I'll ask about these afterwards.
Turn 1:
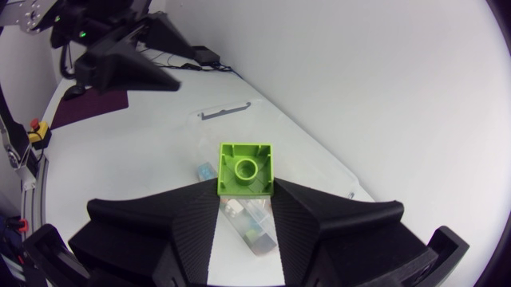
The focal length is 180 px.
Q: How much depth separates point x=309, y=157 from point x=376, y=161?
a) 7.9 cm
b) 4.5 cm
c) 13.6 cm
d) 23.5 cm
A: c
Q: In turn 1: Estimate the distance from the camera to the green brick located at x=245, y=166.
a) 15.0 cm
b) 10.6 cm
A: b
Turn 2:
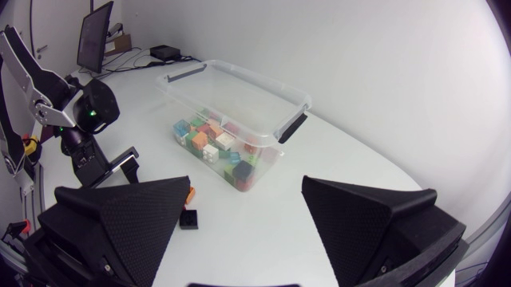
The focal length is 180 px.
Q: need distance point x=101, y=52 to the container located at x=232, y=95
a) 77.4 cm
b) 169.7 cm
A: a
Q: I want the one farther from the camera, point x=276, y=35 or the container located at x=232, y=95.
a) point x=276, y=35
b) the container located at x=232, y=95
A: a
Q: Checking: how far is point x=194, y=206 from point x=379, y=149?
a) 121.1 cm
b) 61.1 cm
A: b
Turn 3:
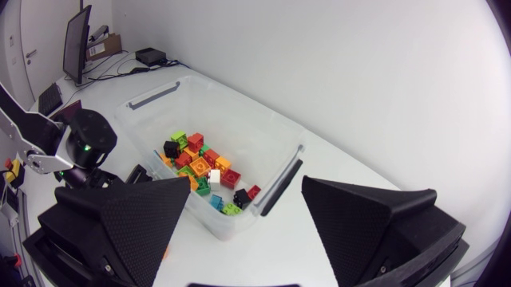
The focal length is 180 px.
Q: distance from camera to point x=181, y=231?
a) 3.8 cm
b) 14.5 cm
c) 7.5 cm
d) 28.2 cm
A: d
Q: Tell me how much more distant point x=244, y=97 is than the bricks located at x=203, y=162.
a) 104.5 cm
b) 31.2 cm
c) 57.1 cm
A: b
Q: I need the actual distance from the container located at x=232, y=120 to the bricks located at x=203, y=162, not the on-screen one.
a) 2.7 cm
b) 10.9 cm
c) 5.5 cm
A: b
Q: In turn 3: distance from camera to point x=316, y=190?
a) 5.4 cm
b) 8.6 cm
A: b
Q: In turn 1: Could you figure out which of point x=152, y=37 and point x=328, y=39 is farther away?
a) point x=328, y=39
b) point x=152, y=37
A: a
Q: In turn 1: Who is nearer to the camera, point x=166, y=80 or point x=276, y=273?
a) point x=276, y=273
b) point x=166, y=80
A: b
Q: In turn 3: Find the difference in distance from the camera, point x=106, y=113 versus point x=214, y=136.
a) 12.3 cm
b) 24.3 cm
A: a
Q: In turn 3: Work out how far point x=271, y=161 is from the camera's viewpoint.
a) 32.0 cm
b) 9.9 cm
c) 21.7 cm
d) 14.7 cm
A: a
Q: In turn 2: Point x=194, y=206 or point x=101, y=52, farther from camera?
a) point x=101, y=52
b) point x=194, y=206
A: a
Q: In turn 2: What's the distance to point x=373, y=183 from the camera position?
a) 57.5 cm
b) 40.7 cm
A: b
